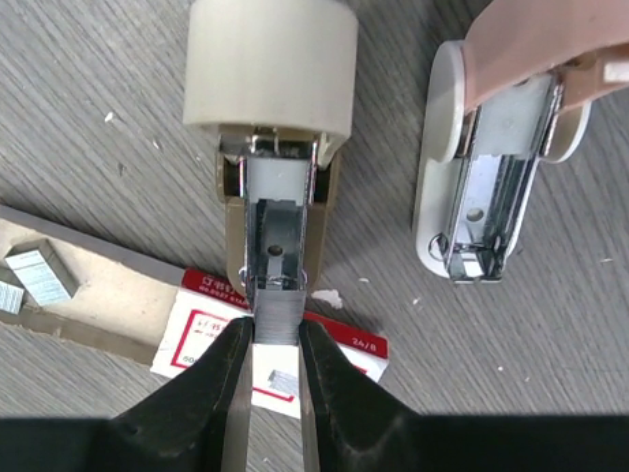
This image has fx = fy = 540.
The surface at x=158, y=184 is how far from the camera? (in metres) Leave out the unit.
0.146
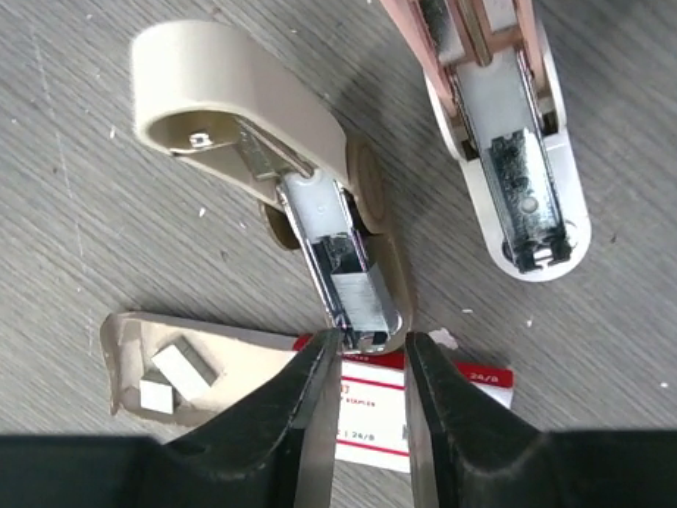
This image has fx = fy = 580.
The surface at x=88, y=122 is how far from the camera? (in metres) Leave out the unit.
0.178
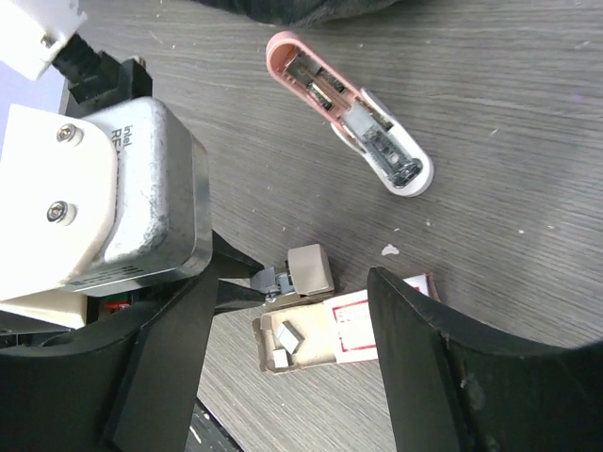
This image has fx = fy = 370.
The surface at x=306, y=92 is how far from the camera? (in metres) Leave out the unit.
0.207
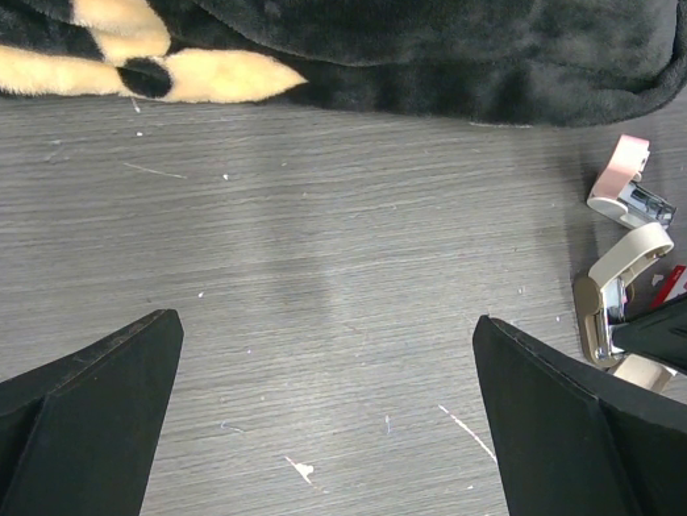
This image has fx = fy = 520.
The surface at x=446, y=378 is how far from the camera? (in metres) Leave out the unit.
0.340
